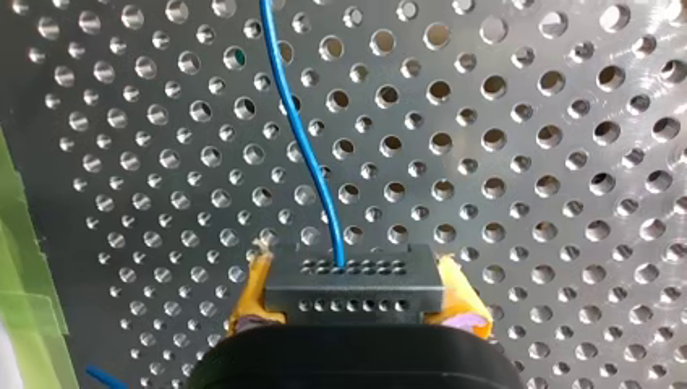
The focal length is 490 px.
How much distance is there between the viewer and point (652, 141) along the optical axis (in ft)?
0.596

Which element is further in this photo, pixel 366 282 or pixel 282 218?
pixel 282 218

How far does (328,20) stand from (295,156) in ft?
0.185

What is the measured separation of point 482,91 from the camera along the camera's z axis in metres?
0.185

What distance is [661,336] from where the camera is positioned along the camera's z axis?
8.38 inches

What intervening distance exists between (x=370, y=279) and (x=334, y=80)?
0.332 ft

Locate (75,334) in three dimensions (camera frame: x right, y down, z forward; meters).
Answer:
(-0.152, 0.071, 0.275)

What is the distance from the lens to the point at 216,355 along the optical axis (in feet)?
0.286

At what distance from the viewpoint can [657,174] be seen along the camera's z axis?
18.9 centimetres

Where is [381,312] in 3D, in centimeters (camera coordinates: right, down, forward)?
(0.9, 2.5, 11.8)

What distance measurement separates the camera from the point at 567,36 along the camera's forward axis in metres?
0.173

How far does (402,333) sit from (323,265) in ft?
0.146

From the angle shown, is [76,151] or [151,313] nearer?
[76,151]

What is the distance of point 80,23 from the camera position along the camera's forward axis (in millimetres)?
203

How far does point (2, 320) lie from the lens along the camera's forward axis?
0.282 metres

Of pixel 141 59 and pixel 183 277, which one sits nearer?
pixel 141 59

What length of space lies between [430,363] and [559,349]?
170mm

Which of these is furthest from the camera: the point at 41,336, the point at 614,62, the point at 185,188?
the point at 41,336

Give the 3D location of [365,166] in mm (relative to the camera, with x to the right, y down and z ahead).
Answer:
(8, -18, 206)

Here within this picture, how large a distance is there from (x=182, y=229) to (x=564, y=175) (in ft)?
0.562

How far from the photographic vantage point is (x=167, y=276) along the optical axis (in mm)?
247

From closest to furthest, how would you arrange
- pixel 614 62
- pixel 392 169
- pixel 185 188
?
pixel 614 62
pixel 392 169
pixel 185 188

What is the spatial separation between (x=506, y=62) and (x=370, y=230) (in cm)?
8.8
